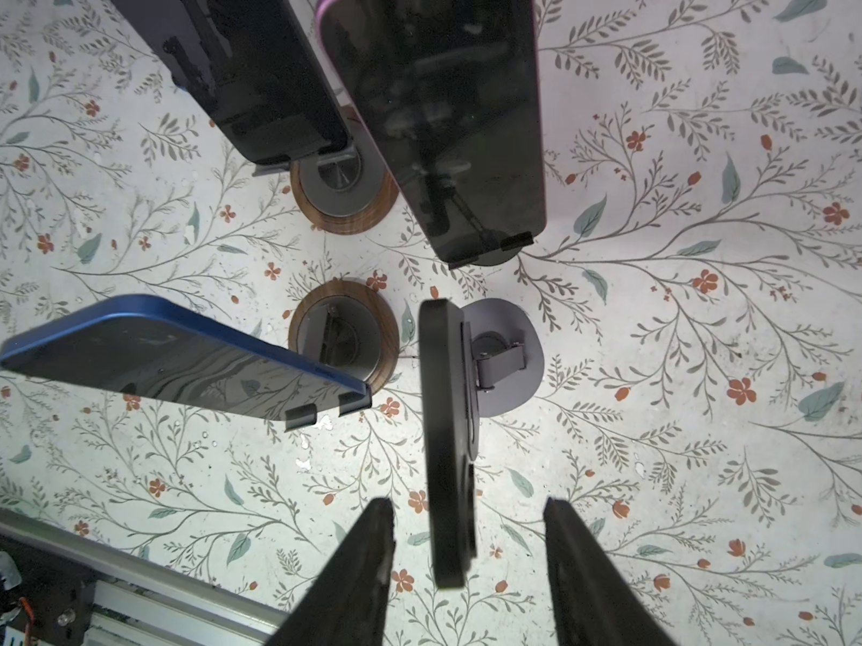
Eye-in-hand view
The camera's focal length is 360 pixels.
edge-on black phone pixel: x=447, y=419
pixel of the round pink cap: Round pink cap not visible.
